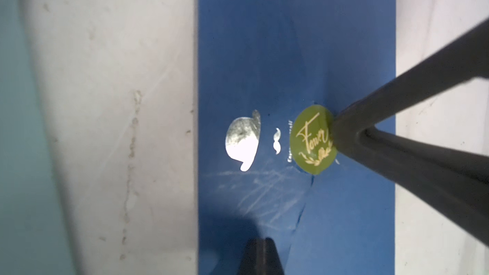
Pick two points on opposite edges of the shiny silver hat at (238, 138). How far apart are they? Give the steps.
Physical size ≈ 1.4 cm
Opposite edges: (226, 136), (258, 142)
Apparent size = √((258 - 226)² + (142 - 136)²) = 33 px
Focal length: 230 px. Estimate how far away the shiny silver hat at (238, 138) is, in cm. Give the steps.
Distance from the camera = focal length · physical size / apparent size = 230 · 1.4 / 33 = 9.8 cm
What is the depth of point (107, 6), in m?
0.077
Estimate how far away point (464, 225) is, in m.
0.068
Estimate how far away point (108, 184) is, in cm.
7.8
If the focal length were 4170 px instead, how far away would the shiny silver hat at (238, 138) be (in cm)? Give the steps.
Distance from the camera = focal length · physical size / apparent size = 4170 · 1.4 / 33 = 176.9 cm
